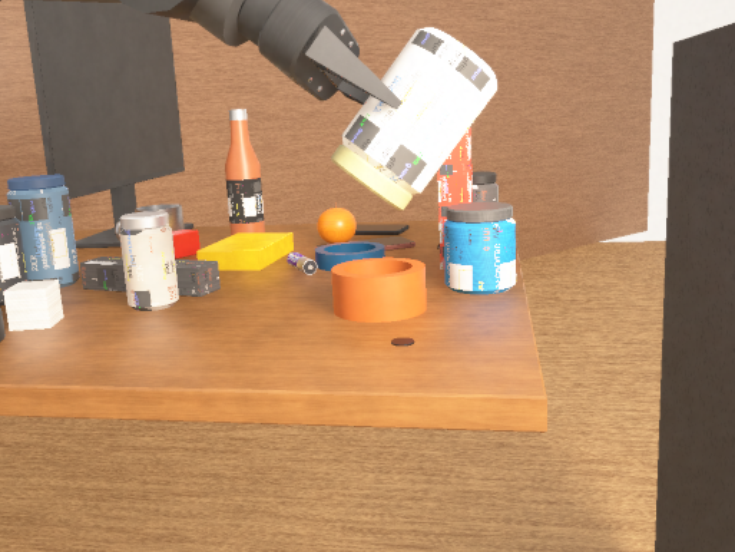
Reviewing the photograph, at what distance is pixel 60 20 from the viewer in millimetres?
1146

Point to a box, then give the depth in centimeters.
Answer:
[248,251], 105.1 centimeters

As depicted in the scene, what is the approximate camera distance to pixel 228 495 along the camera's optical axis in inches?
80.59

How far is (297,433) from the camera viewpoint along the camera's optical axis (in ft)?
7.948

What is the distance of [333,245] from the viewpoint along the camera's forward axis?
109.1 centimetres

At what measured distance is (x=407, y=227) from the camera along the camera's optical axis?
133.7 centimetres

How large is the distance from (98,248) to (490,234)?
786mm

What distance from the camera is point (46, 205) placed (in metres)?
0.974

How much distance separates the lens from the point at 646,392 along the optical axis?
8.666 feet

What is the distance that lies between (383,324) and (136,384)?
25.9cm

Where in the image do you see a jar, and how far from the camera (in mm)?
[148,260], 842 mm

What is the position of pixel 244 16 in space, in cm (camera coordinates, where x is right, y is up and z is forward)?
(-9.3, 19.6, 55.0)

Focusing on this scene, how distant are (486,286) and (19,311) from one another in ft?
1.729

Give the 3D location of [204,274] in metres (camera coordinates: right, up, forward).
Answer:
(-0.206, 0.002, 0.919)

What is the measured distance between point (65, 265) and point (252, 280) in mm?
264

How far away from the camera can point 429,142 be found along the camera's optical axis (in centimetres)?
52.4
